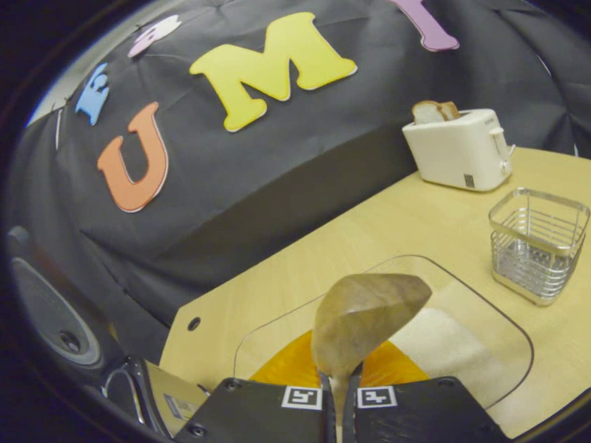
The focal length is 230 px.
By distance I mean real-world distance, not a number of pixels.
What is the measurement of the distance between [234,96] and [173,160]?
25.1cm

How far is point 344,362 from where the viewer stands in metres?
0.077

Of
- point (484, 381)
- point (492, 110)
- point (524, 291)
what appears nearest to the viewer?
point (484, 381)

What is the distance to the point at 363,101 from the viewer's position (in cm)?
48.5

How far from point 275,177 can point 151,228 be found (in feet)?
1.439

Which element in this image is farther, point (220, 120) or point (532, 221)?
point (220, 120)

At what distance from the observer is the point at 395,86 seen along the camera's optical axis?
458 millimetres

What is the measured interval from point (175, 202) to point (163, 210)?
0.188 feet

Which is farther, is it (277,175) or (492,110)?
(277,175)

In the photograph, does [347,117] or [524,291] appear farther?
[347,117]

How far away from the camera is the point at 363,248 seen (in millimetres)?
414

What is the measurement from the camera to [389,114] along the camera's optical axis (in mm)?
495

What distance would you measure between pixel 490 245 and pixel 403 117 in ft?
1.394

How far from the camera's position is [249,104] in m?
0.506

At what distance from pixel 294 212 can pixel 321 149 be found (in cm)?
19.8

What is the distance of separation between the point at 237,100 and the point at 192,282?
0.642 metres

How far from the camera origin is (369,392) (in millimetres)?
57

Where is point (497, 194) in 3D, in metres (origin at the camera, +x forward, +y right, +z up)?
(0.325, 0.388, 0.076)

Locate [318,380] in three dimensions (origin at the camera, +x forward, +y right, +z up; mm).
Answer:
(75, 6, -75)

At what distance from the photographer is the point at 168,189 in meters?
0.594

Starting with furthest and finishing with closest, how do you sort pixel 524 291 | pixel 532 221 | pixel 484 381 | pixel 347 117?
pixel 347 117 → pixel 532 221 → pixel 524 291 → pixel 484 381

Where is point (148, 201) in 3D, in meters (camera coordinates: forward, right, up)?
(0.607, -0.458, 0.081)

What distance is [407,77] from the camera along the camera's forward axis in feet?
1.448
